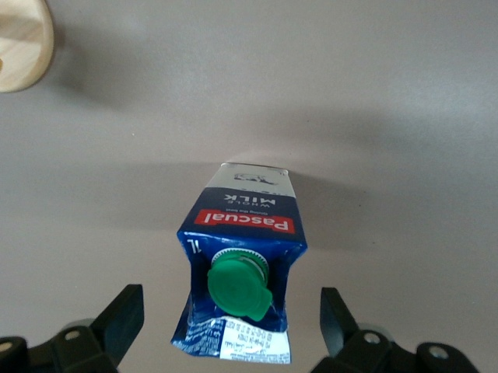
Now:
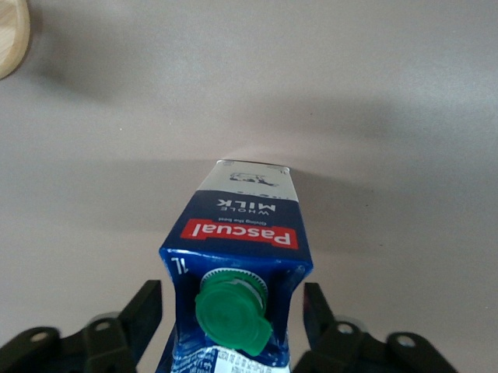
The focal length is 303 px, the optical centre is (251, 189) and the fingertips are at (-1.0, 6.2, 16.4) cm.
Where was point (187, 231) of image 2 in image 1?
[200, 218]
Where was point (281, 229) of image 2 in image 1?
[280, 218]
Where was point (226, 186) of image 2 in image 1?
[231, 184]
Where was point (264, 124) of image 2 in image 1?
[264, 130]
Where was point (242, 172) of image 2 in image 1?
[245, 173]
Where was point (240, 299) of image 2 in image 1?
[246, 273]
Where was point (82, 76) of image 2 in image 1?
[99, 86]
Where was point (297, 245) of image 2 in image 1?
[294, 230]
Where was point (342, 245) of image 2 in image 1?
[337, 243]
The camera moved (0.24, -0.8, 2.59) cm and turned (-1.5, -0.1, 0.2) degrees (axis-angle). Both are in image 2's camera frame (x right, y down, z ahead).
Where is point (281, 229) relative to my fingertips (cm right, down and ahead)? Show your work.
In image 1: (280, 218)
Lens distortion: small
Corrected for the turn = (280, 218) rotated by (1.5, 0.1, -0.2) degrees = (281, 210)
Disparity in y = 210 - 229 = -19 px
Pixels from centre = 210 - 189 = 21 px
Depth = (focal length × move down - pixels from centre × move ahead) / disparity = (303 × (-0.8) - 21 × 2.59) / (-19) = (-242.4 - 54.39) / (-19) = -296.79 / (-19) = 15.6 cm
Right of the camera = (x - centre x) × depth / focal length = (281 - 251) × 15.6 / 303 = 1.5 cm
Down from the camera = (y - centre y) × depth / focal length = (229 - 189) × 15.6 / 303 = 2.1 cm
From the fingertips = (right, down, depth) - fingertips = (1.5, 2.1, 15.6) - (-1.0, 6.2, 16.4) = (2.5, -4.1, -0.8) cm
If I closed now, would that point be between the fingertips? no
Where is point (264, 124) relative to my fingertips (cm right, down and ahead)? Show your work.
In image 1: (264, 130)
Lens distortion: small
Corrected for the turn = (264, 130) rotated by (1.5, 0.1, -0.2) degrees = (264, 122)
Disparity in y = 122 - 124 = -2 px, too small to triangulate
Estimated depth ≈ 30.1 cm
Right of the camera = (x - centre x) × depth / focal length = (264 - 251) × 30.1 / 303 = 1.3 cm
Down from the camera = (y - centre y) × depth / focal length = (124 - 189) × 30.1 / 303 = -6.5 cm
From the fingertips = (right, down, depth) - fingertips = (1.3, -6.5, 30.1) - (-1.0, 6.2, 16.4) = (2.3, -12.7, 13.7) cm
If I closed now, would that point be between the fingertips? no
